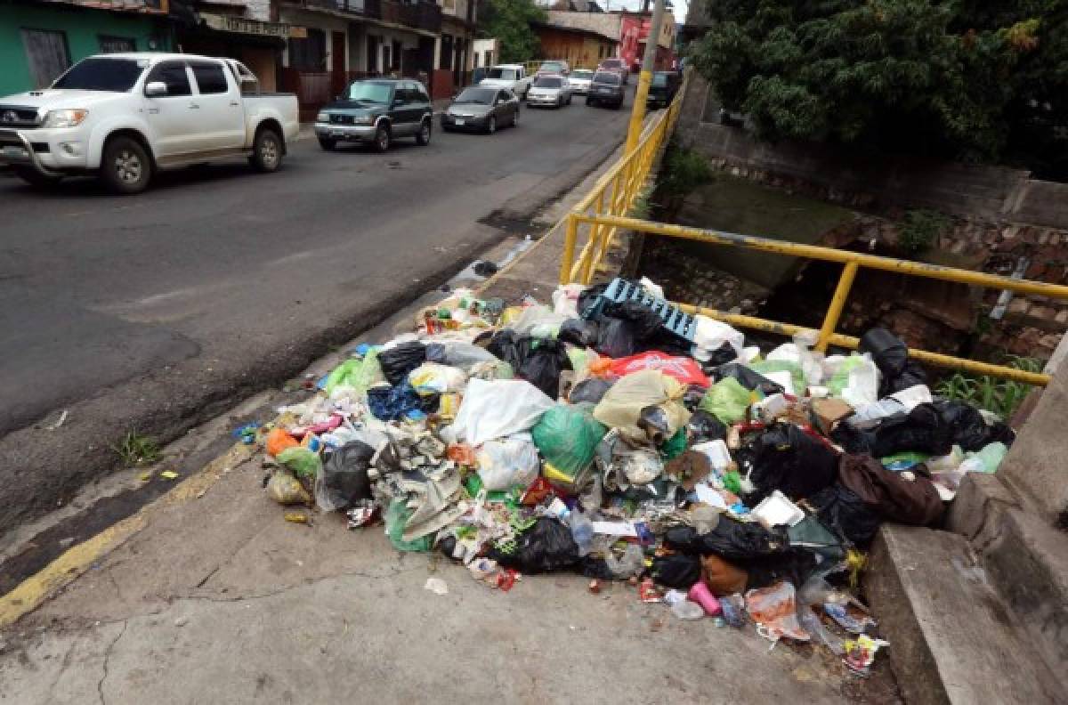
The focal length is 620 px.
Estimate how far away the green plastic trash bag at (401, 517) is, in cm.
295.7
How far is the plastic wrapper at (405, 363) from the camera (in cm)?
415.6
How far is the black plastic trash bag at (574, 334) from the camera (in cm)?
437.9
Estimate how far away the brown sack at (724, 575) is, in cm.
271.7
